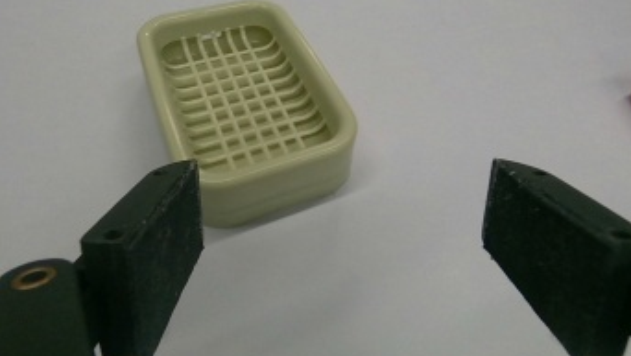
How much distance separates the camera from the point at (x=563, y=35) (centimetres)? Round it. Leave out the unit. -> 29
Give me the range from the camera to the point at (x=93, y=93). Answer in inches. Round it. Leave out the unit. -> 9
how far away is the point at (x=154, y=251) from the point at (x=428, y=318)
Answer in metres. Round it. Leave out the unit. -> 0.13
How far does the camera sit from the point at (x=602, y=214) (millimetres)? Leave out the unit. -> 73
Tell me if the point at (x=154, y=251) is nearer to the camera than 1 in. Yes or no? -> no
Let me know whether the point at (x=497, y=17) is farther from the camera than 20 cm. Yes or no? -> yes
